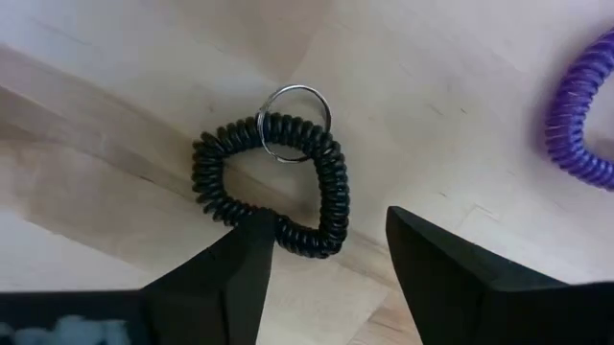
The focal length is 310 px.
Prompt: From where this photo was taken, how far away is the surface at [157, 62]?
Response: around 96 mm

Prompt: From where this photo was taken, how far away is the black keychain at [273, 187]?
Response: around 112 mm

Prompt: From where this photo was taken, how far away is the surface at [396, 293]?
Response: around 129 mm

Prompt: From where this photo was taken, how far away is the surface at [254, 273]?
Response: around 79 mm

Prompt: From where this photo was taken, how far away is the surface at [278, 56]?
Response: around 97 mm

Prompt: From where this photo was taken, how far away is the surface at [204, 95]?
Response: around 100 mm

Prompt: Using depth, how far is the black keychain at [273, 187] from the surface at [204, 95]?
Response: around 38 mm

